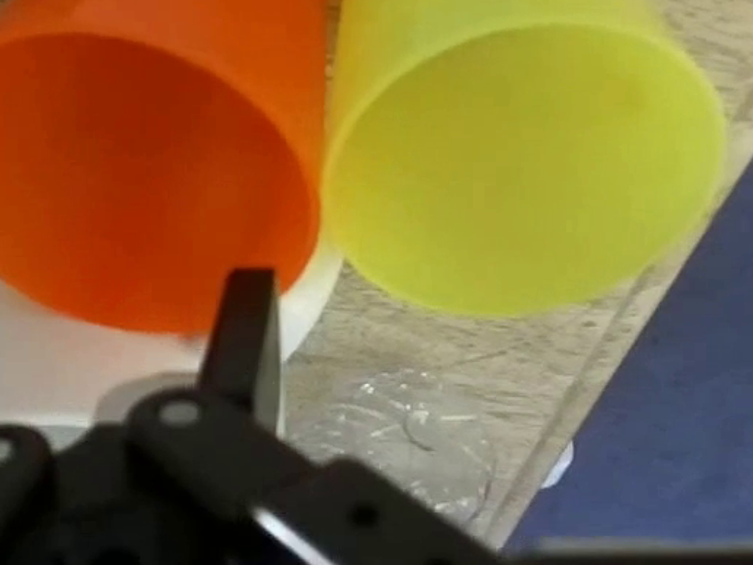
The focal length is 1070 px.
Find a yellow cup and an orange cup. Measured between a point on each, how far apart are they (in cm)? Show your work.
Yellow cup: pixel (527, 120), depth ≈ 20.4 cm
Orange cup: pixel (118, 127), depth ≈ 23.6 cm
Offset in the image plane ≈ 8.5 cm
Depth offset = 23.6 - 20.4 = 3.2 cm
Straight-line distance = √(offset in the image plane² + depth offset²) = √(8.5² + 3.2²) = 9.1 cm
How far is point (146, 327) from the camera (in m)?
0.221
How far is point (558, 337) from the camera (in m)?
0.374
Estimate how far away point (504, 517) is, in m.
0.458
